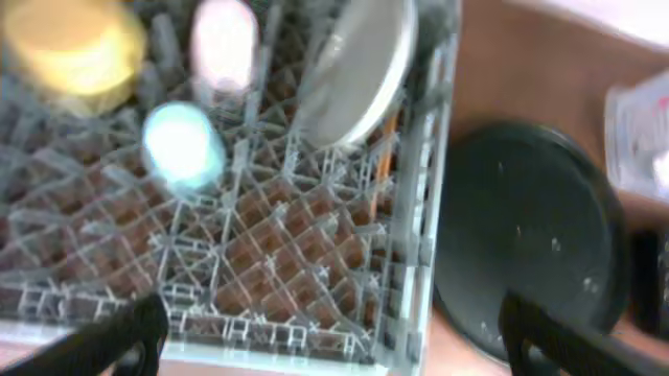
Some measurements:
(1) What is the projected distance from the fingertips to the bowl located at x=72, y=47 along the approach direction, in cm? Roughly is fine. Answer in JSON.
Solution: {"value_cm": 26}
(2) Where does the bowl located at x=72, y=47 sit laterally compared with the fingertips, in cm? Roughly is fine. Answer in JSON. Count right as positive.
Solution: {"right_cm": -24}
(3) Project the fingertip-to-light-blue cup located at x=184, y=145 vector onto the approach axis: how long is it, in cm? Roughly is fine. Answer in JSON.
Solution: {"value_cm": 22}
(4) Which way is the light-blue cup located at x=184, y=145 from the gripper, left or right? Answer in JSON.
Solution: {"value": "left"}
